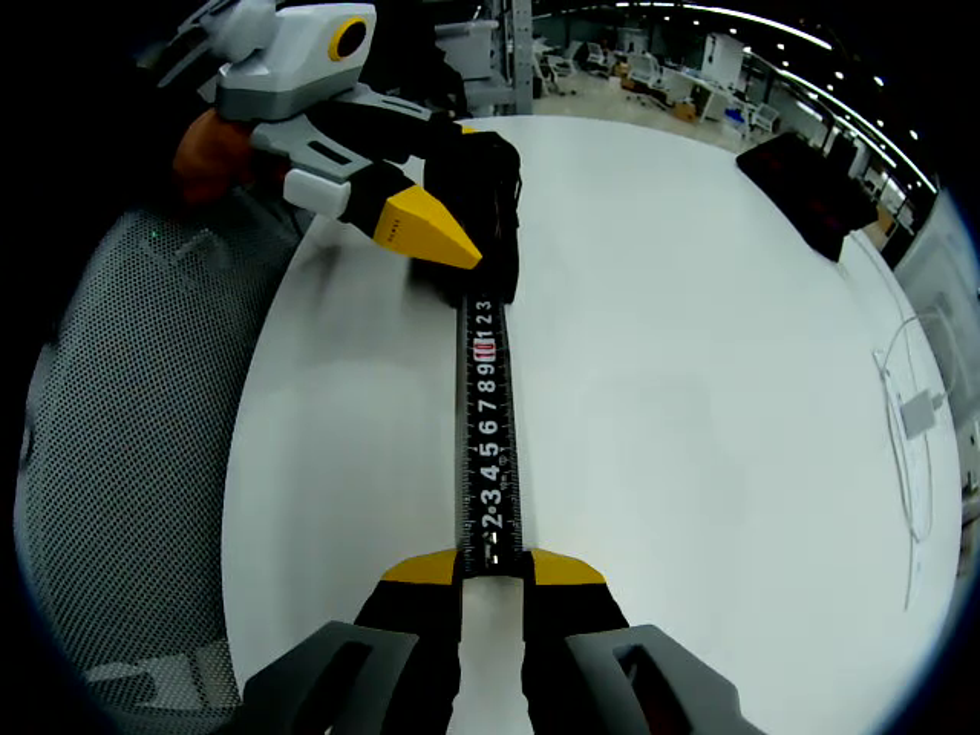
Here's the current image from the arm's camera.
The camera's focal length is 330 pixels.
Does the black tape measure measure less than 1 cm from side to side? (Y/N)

N

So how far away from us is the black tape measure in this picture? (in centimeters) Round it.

approximately 11 cm

